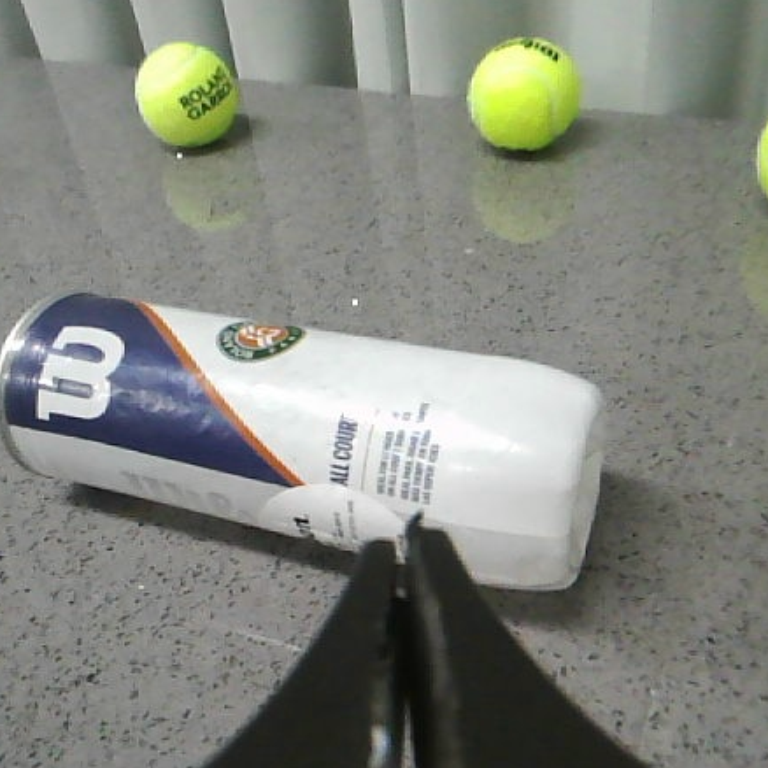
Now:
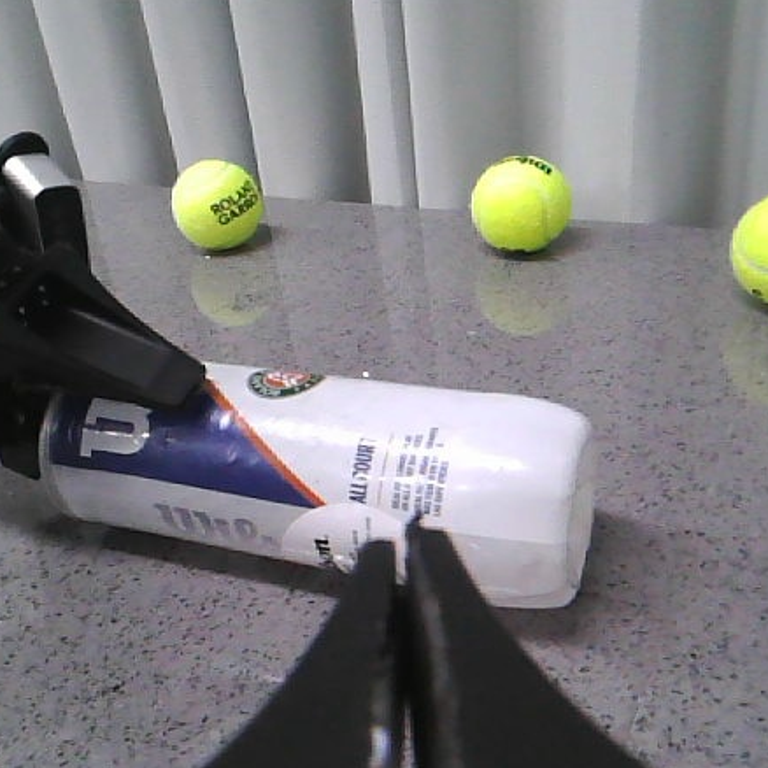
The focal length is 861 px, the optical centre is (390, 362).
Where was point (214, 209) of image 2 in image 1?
[183, 102]
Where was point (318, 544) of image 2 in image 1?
[297, 522]
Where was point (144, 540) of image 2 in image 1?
[117, 501]
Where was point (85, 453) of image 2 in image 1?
[42, 415]
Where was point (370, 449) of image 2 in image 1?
[353, 427]
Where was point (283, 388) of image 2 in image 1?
[256, 348]
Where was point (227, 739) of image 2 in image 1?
[211, 737]
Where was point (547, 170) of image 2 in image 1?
[554, 56]
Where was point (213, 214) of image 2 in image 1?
[182, 108]
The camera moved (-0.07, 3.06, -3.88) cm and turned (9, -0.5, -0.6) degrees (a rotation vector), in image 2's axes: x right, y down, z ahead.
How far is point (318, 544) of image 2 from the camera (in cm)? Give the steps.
Match in image 1: (297, 522)
Lens distortion: small
Corrected for the turn = (297, 522) rotated by (-9, 0.5, 0.6) degrees = (298, 666)
Disparity in y = 666 - 544 = 122 px
Pixels from centre = 666 - 362 = 304 px
Depth = (focal length * move down - pixels from centre * move ahead) / disparity = (861 * 3.06 - 304 * (-3.88)) / 122 = (2634.66 - (-1179.52)) / 122 = 3814.18 / 122 = 31.3 cm
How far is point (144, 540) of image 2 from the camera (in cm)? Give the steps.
Match in image 1: (117, 501)
Lens distortion: small
Corrected for the turn = (117, 501) rotated by (-9, 0.5, 0.6) degrees = (113, 641)
Disparity in y = 641 - 540 = 101 px
Pixels from centre = 641 - 362 = 279 px
Depth = (focal length * move down - pixels from centre * move ahead) / disparity = (861 * 3.06 - 279 * (-3.88)) / 101 = (2634.66 - (-1082.52)) / 101 = 3717.18 / 101 = 36.8 cm
